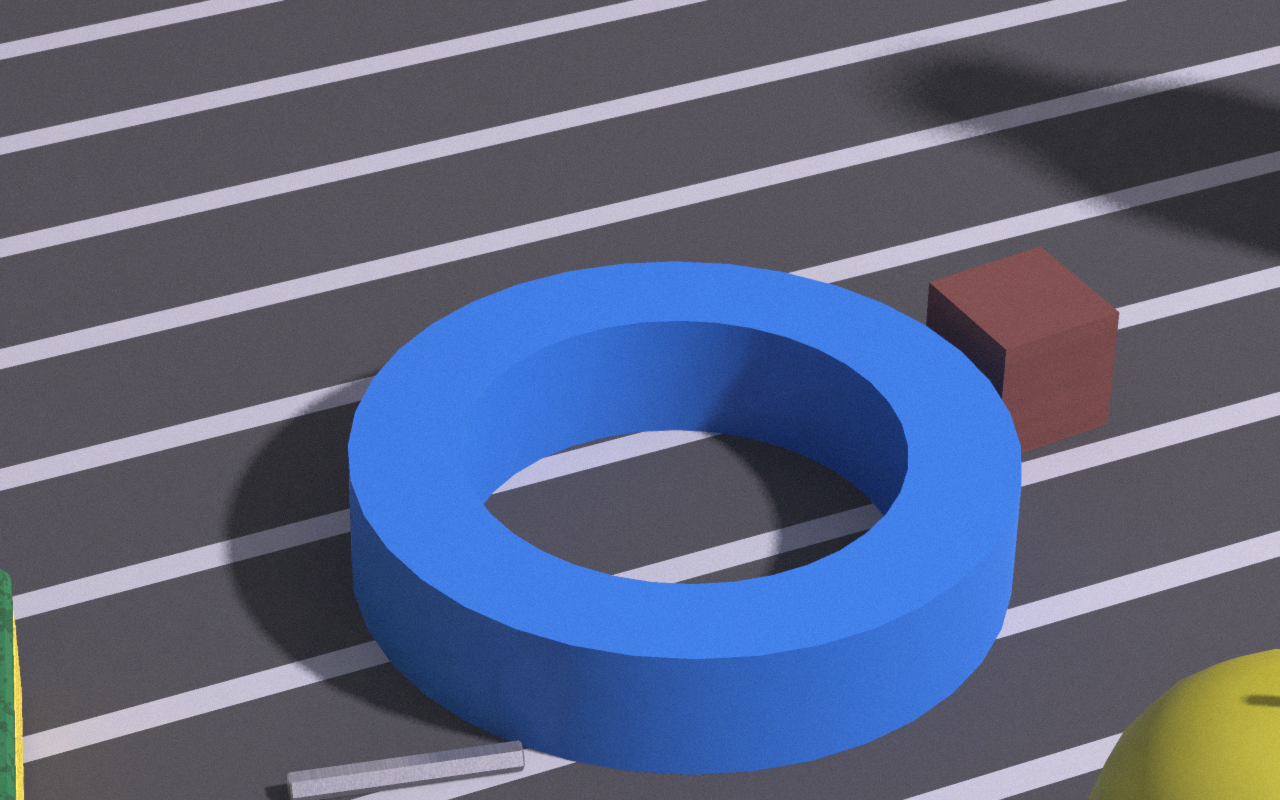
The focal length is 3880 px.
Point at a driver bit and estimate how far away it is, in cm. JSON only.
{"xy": [406, 771], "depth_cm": 62.0}
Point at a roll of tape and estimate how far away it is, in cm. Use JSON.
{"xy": [678, 644], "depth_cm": 61.5}
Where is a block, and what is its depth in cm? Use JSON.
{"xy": [1032, 341], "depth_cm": 68.6}
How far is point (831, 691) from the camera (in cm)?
62.3
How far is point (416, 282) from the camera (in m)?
0.742
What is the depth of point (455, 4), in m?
0.830
